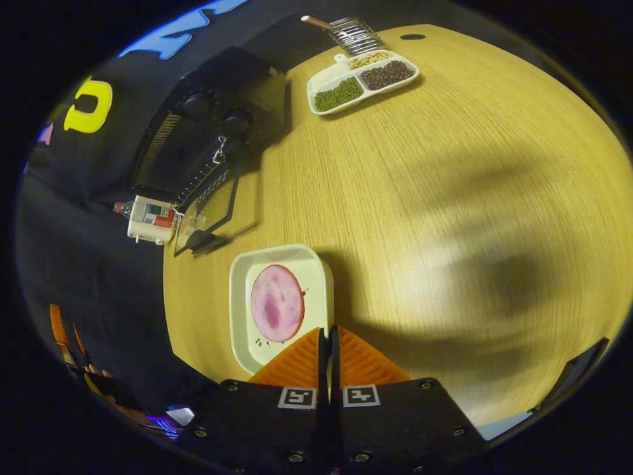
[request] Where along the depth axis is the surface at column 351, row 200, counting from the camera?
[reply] 182 mm
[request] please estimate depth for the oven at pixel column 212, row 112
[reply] 197 mm
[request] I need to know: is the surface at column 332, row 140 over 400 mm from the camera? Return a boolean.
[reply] false
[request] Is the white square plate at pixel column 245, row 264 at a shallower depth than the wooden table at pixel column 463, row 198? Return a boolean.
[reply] false
